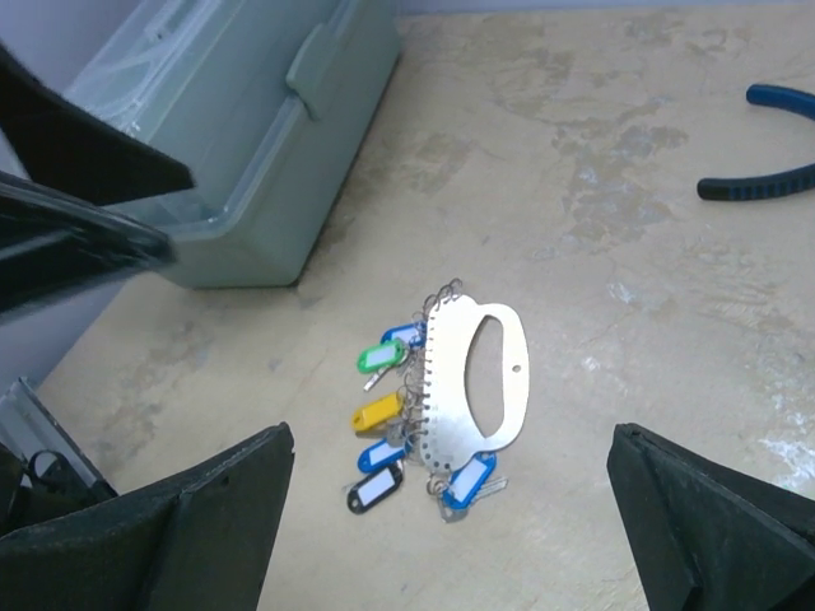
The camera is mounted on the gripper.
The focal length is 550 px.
1. Quick check: fingertips to the green key tag located at <385, 355>, along the approach axis, how far? Measure in centimetres. No need to be exact.
24
2. Quick check: fingertips to the blue tag located at <381, 455>, along the approach axis, how far? Measure in centimetres. No need to be exact.
16
3. hmm, the blue tag located at <381, 455>... left of my hand or right?
left
